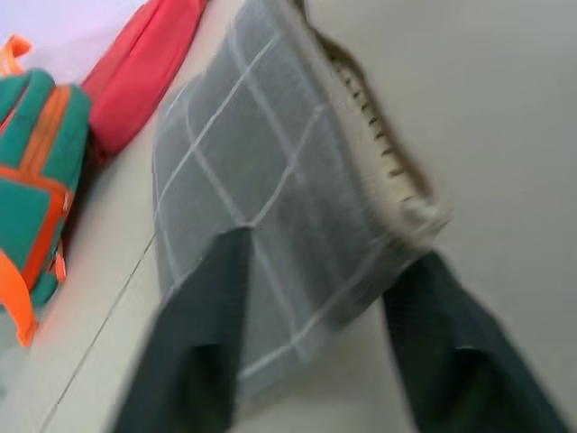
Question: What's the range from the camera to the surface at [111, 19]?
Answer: 54.4 cm

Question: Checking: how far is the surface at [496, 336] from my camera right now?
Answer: 6.5 cm

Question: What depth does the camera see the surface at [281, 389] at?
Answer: 11.4 cm

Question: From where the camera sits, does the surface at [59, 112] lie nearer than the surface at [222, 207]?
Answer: No

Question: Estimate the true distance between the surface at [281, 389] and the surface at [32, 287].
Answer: 29.4 cm

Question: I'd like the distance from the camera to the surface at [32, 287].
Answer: 30.7 cm

